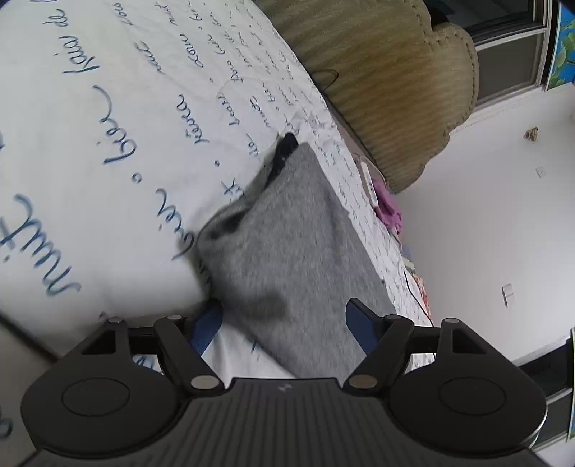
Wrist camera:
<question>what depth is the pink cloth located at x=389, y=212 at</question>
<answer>roughly 970 mm</answer>
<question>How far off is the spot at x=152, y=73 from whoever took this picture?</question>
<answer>roughly 140 mm</answer>
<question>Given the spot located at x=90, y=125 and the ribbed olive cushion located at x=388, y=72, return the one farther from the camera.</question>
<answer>the ribbed olive cushion</answer>
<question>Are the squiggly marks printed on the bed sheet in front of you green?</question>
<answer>No, the squiggly marks on the sheet are blue.</answer>
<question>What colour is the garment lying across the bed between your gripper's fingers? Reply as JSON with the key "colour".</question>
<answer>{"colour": "grey"}</answer>
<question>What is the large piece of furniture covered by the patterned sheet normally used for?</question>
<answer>Sleeping or resting</answer>
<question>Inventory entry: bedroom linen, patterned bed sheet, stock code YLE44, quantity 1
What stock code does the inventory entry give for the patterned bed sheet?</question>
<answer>The stock code for the patterned bed sheet is YLE44.</answer>
